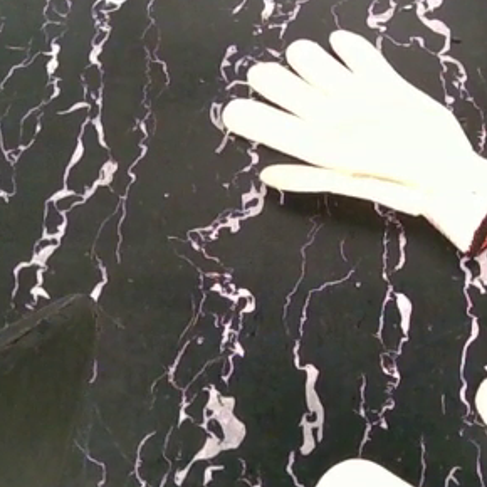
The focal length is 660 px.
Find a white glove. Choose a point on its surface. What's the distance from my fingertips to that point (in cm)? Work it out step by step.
Where the fingertips would meet: pixel (296, 312), depth: about 14.9 cm
White glove: pixel (388, 146), depth: about 45.1 cm
Forward = object depth - fingertip depth = 45.1 - 14.9 = 30.2 cm
Right of the fingertips: about 6.2 cm
Down from the fingertips: about -7.5 cm
Straight-line distance = sqrt(forward^2 + right^2 + down^2) = sqrt(30.2^2 + 6.2^2 + (-7.5)^2) = 31.7 cm
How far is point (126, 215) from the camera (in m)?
0.449
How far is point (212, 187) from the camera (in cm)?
45.7
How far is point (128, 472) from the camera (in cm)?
37.8
